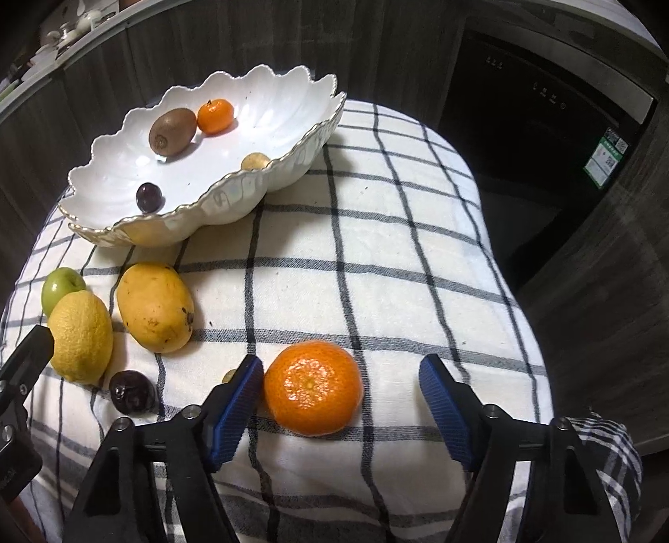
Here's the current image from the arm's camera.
How far is the yellow mango near (156, 306) from me, looking through this camera? Tell me briefly.
Answer:
Around 121 mm.
How far is the kiwi near (172, 130) from me, looking through this camera? Tell me briefly.
Answer:
Around 214 mm.
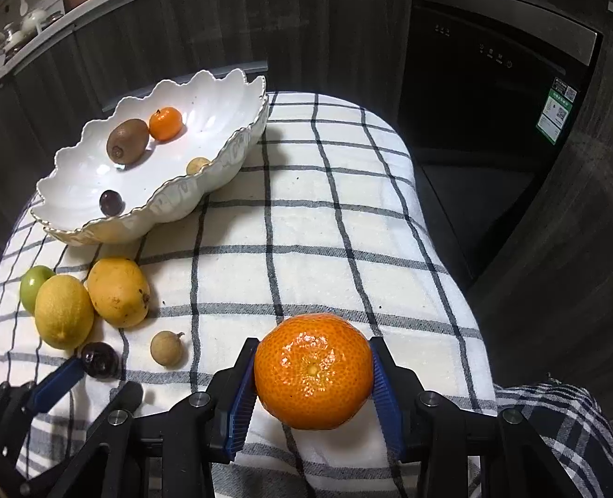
How far is the large orange tangerine near (313, 370) from me, looking through this camera? Tell me briefly.
Answer:
Around 87 mm.
How far is the checked cloth near (309, 237) from me, looking through this camera? Tell me briefly.
Answer:
Around 226 mm.
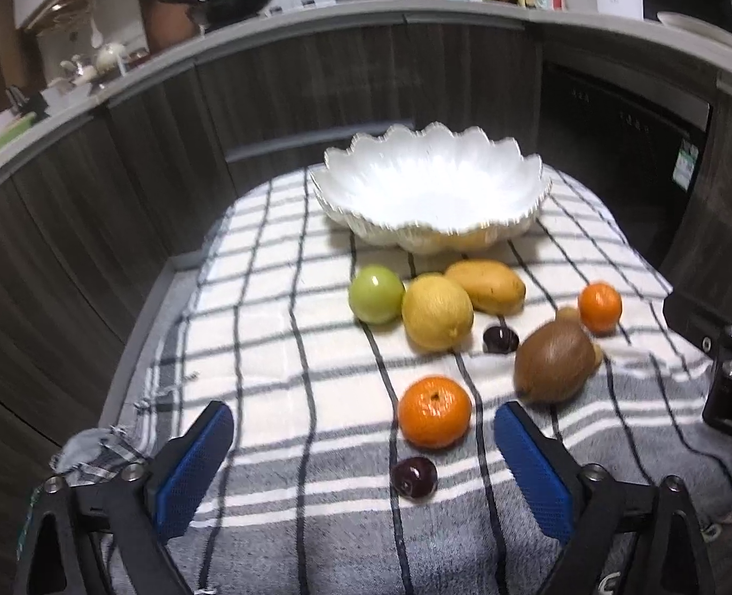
How far is the white scalloped bowl near (528, 184) from me, looking through this camera? Tell me briefly.
Answer:
Around 356 mm.
How far is the lemon near (437, 312) from me, looking through this camera? Tell me briefly.
Answer:
Around 229 mm.
